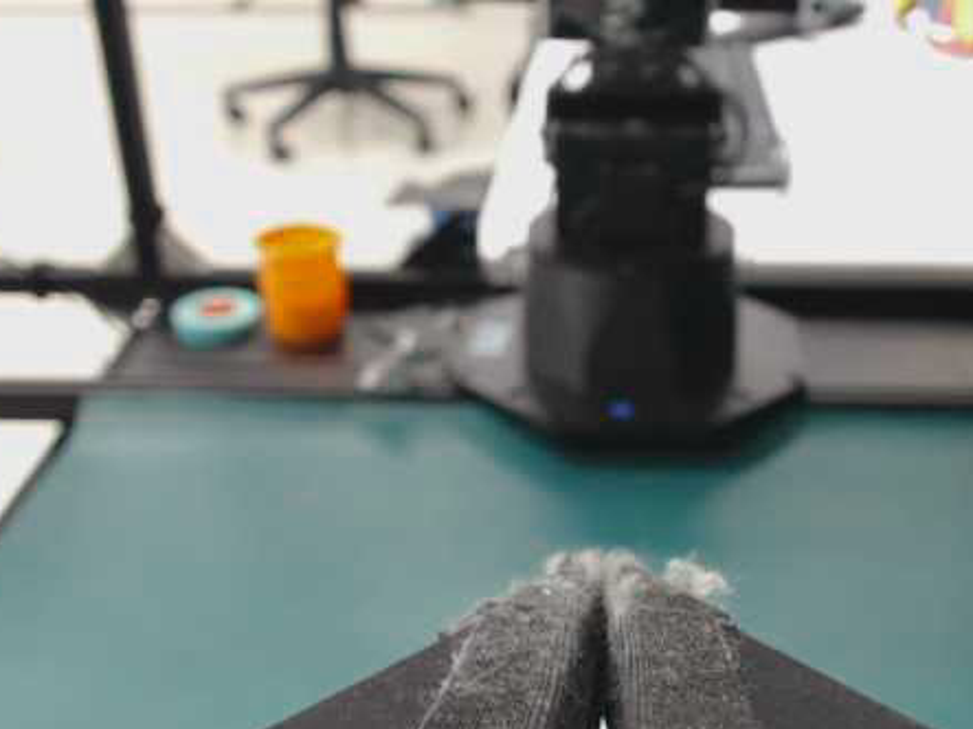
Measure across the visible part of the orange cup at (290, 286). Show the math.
Physical size ≈ 5.6 cm
Edge pixels: (260, 290), (345, 280)
Size in the image = √((345 − 260)² + (290 − 280)²) = 86 px
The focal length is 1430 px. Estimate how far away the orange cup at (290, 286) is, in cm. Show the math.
Depth = focal length × physical size ÷ size in the image = 1430 × 5.6 ÷ 86 = 93.1 cm
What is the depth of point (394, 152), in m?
1.26
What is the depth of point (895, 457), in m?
0.81
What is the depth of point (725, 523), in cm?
74.6
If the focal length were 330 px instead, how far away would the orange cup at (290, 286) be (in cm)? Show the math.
Depth = focal length × physical size ÷ size in the image = 330 × 5.6 ÷ 86 = 21.5 cm
